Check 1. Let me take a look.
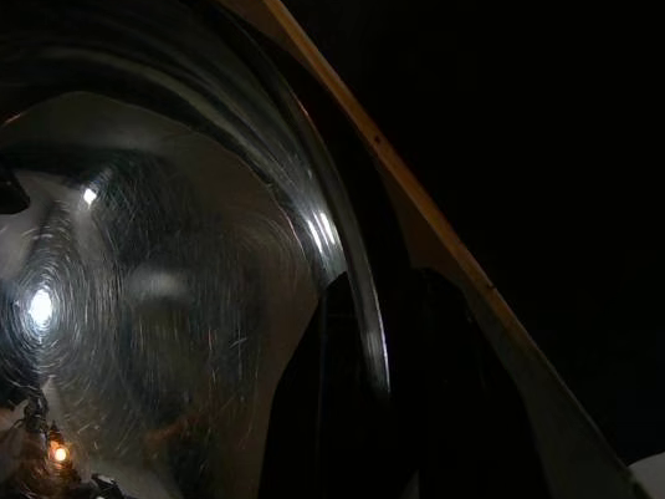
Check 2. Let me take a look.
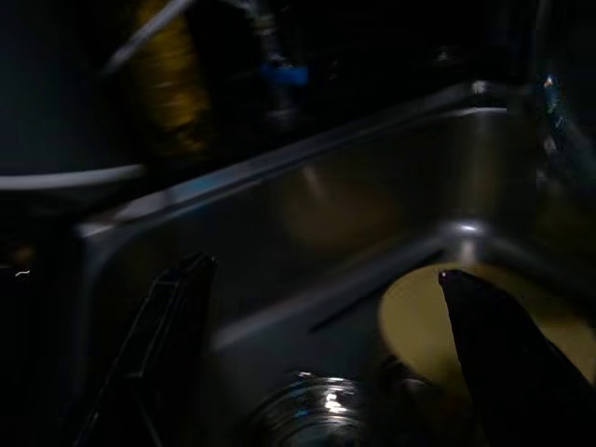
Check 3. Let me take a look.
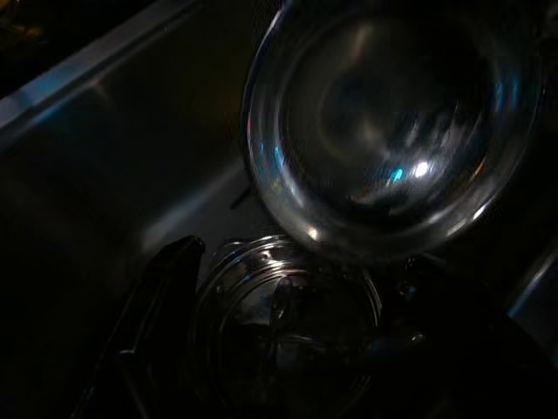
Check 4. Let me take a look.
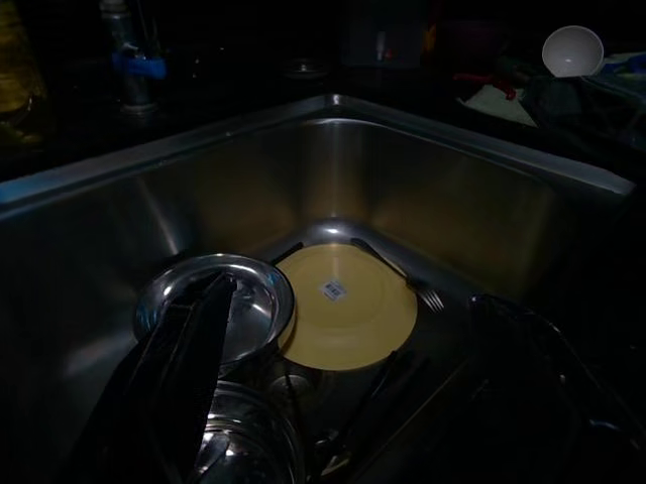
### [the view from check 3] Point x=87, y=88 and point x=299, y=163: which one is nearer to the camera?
Point x=299, y=163

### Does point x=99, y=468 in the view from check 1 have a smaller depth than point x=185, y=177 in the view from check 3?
Yes

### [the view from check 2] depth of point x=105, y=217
About 0.366m

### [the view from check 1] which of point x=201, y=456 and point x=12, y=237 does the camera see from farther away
Point x=12, y=237

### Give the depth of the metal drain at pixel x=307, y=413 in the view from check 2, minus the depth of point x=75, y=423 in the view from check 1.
0.206m

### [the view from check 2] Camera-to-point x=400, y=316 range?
About 0.444m

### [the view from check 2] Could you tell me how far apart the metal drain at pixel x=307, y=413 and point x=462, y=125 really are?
About 0.376m

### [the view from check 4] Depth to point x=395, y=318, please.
About 0.493m

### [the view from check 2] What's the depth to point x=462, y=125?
About 0.467m

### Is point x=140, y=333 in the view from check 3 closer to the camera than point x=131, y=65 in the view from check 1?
Yes

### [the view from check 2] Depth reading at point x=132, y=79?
About 0.386m

